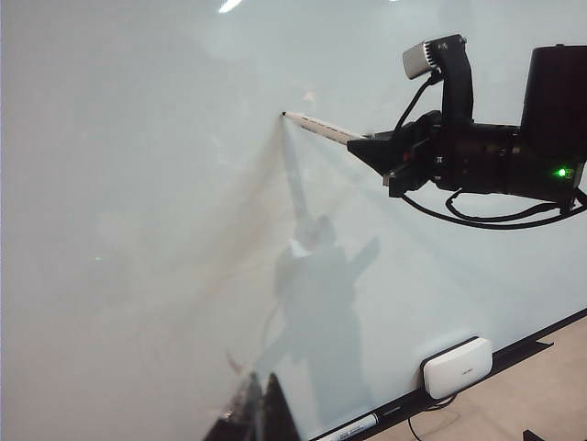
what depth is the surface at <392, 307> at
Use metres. 0.608 metres
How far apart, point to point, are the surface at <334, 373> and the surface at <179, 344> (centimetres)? 22.4 centimetres
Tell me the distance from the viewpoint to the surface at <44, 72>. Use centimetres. 38.6 centimetres
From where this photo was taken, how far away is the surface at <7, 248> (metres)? 0.401 metres
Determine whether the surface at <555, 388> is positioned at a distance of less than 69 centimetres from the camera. nope
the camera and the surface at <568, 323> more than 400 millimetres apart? yep
